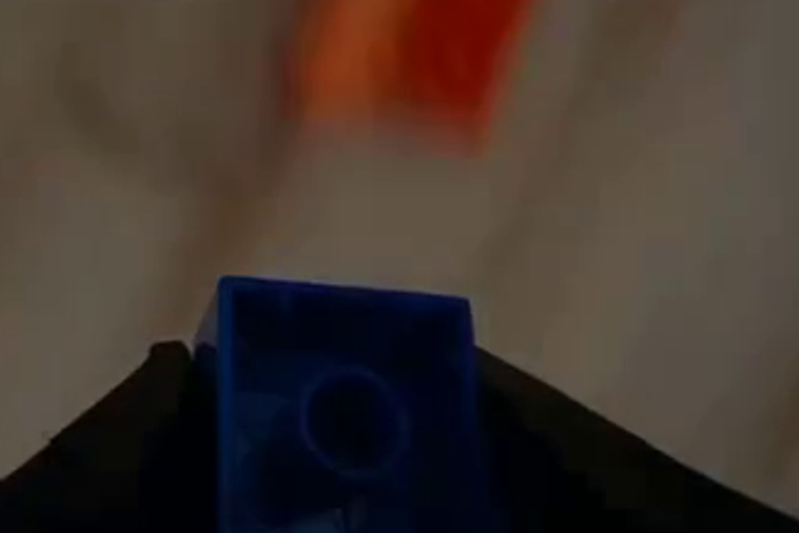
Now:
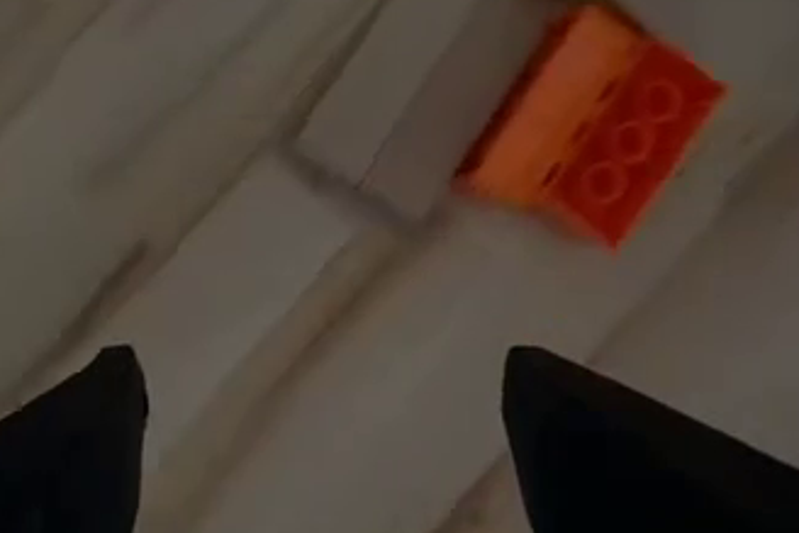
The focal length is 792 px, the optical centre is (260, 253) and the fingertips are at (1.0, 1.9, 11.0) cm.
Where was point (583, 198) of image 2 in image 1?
[426, 86]
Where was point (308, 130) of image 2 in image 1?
[93, 86]
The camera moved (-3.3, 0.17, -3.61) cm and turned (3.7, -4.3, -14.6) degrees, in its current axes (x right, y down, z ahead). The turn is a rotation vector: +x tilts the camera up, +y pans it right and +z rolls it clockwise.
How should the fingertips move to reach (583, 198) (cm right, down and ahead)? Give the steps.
Match in image 1: (426, 86)
Lens distortion: small
With the camera's turn undone = (426, 86) rotated by (-3.7, 4.3, 14.6) degrees = (518, 190)
Disparity in x = 518 - 583 = -65 px
Pixels from centre = 518 - 260 = 258 px
Depth = (focal length × move right - pixels from centre × move ahead) / disparity = (792 × (-3.3) - 258 × (-3.61)) / (-65) = (-2613.6 - (-931.38)) / (-65) = -1682.22 / (-65) = 25.9 cm
Right of the camera = (x - centre x) × depth / focal length = (583 - 260) × 25.9 / 792 = 10.6 cm
Down from the camera = (y - centre y) × depth / focal length = (198 - 253) × 25.9 / 792 = -1.8 cm
Offset = (right, down, depth) - fingertips = (10.6, -1.8, 25.9) - (1.0, 1.9, 11.0) = (9.6, -3.7, 14.9) cm
Would the fingertips close on that exact spot? no
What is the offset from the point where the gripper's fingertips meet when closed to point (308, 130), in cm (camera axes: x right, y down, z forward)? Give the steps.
Match in image 1: (93, 86)
Lens distortion: small
With the camera's turn undone = (93, 86) rotated by (-3.7, 4.3, 14.6) degrees = (195, 112)
Disparity in x = 195 - 308 = -113 px
Pixels from centre = 195 - 260 = -65 px
Depth = (focal length × move right - pixels from centre × move ahead) / disparity = (792 × (-3.3) - (-65) × (-3.61)) / (-113) = (-2613.6 - 234.65) / (-113) = -2848.25 / (-113) = 25.2 cm
Right of the camera = (x - centre x) × depth / focal length = (308 - 260) × 25.2 / 792 = 1.5 cm
Down from the camera = (y - centre y) × depth / focal length = (130 - 253) × 25.2 / 792 = -3.9 cm
Offset = (right, down, depth) - fingertips = (1.5, -3.9, 25.2) - (1.0, 1.9, 11.0) = (0.5, -5.8, 14.2) cm
Would the fingertips close on that exact spot? no
